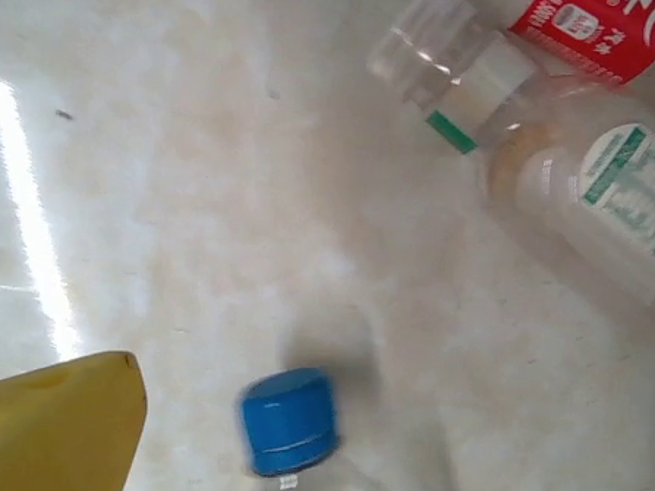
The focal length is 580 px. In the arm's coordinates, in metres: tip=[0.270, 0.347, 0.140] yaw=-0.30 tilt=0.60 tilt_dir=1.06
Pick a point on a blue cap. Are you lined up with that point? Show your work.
Blue cap: pixel (287, 422)
Where the gripper would land, going straight down: (355, 300)
Error right in the image: about -0.023 m
Error up in the image: about -0.032 m
Image right, in the arm's axes = (cos(yaw), sin(yaw)) = (cos(-0.30), sin(-0.30)) = (0.955, -0.296)
Image up, in the arm's axes = (-sin(yaw), cos(yaw)) = (0.296, 0.955)
Move = error right * image right + error up * image up = -0.023 * (0.955, -0.296) + (-0.032) * (0.296, 0.955) = (-0.031, -0.024) m
Goal = tip + move = (0.270, 0.347) + (-0.031, -0.024) = (0.239, 0.323) m
Length of the move = sqrt((-0.031)^2 + (-0.024)^2) = 0.039 m
Lined up (within 0.02 m)? 0.039 >= 0.02, so no
